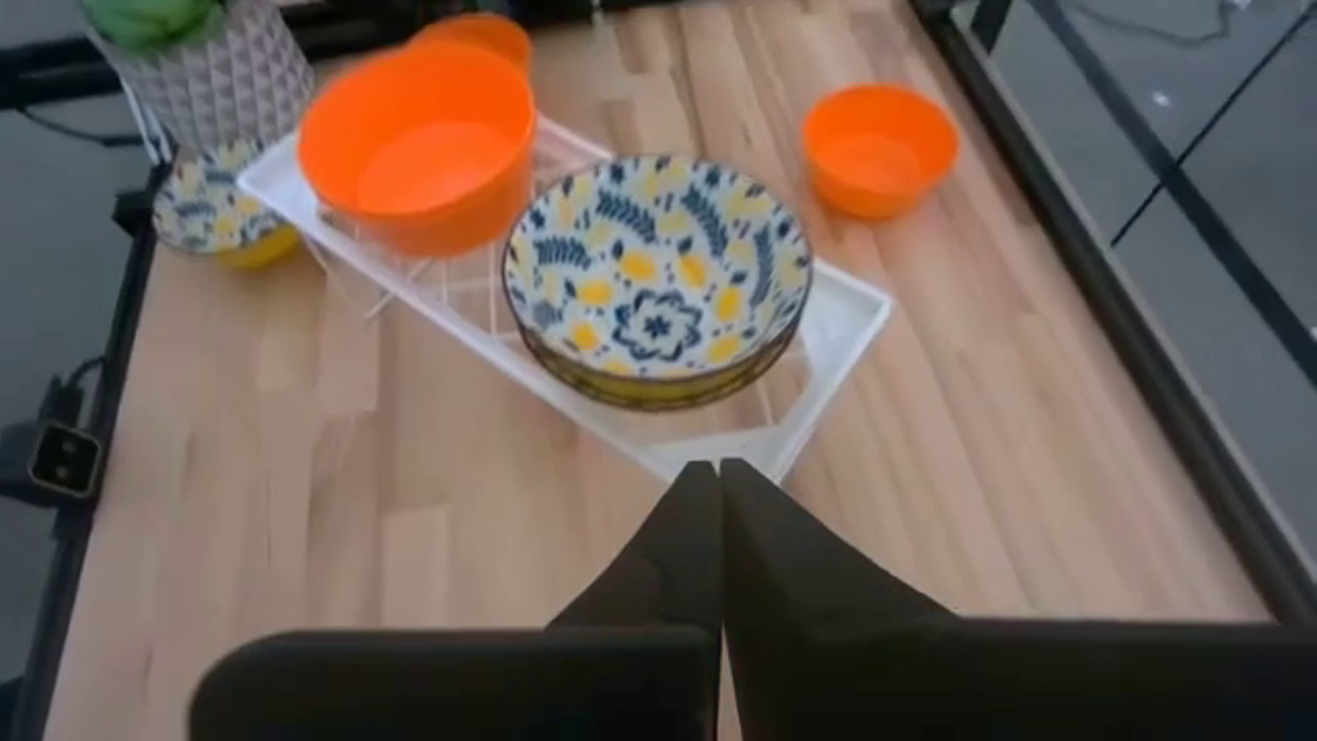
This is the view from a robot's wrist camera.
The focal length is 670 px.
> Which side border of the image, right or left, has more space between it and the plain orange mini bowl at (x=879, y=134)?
Left.
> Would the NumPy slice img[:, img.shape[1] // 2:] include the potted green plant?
No.
